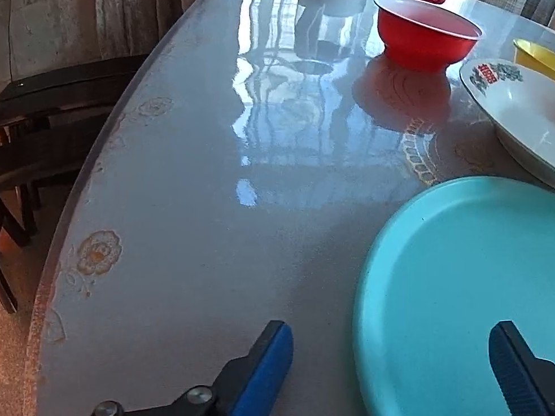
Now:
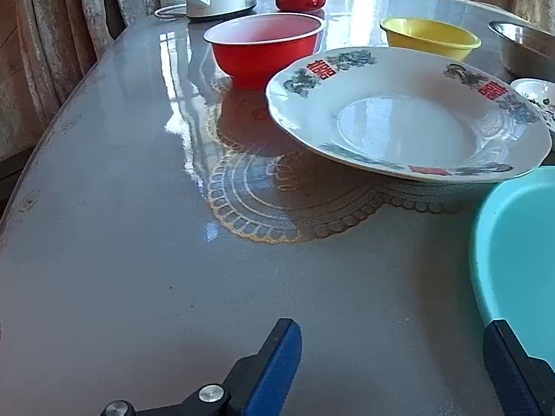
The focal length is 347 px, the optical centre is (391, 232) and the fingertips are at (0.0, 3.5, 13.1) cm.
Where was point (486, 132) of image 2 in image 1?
out of view
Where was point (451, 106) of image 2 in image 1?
out of view
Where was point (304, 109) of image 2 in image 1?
[486, 107]
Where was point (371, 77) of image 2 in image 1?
[518, 93]
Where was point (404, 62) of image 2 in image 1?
[543, 88]
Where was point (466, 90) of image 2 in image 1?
out of view
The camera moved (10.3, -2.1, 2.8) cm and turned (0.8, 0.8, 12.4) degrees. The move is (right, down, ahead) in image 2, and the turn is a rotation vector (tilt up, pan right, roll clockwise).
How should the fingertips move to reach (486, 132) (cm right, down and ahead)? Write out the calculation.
In image 1: out of view, so can't triangulate
Depth by eye ≈ 24.4 cm
Right of the camera ≈ 7.1 cm
Down from the camera ≈ -7.5 cm
Offset = (right, down, depth) - fingertips = (7.1, -7.5, 24.4) - (0.0, 3.5, 13.1) = (7.1, -11.0, 11.3) cm
Between the fingers? no
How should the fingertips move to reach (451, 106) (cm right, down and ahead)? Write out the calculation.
In image 1: out of view, so can't triangulate
Depth by eye ≈ 27.0 cm
Right of the camera ≈ 5.0 cm
Down from the camera ≈ -10.4 cm
Offset = (right, down, depth) - fingertips = (5.0, -10.4, 27.0) - (0.0, 3.5, 13.1) = (5.0, -13.9, 13.9) cm
Between the fingers? no
